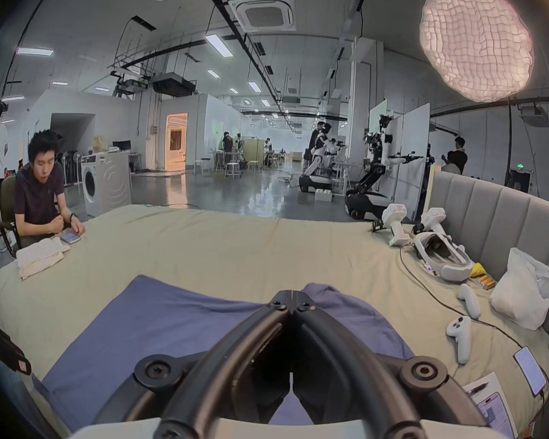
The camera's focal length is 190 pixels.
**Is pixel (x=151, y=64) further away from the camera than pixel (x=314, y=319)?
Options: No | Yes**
Yes

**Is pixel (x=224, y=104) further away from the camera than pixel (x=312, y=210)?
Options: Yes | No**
Yes

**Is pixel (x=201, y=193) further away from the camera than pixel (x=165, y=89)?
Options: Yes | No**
No

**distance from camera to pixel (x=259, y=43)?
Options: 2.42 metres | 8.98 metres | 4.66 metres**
4.66 metres

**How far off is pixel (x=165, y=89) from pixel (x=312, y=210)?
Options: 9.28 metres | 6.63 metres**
6.63 metres

